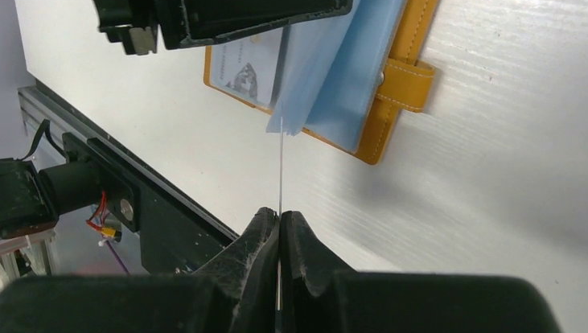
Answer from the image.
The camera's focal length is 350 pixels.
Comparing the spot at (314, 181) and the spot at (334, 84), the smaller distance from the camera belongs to the spot at (334, 84).
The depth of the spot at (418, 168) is 19.7 cm.
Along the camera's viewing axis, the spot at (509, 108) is 16.3 cm out.
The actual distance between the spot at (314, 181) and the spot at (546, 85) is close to 14.0 cm.
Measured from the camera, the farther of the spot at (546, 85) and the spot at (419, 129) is the spot at (419, 129).
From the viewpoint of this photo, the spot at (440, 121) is 18.3 cm away.
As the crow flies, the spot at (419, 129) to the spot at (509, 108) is 4.3 cm.
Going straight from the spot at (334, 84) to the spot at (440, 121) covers 6.1 cm.
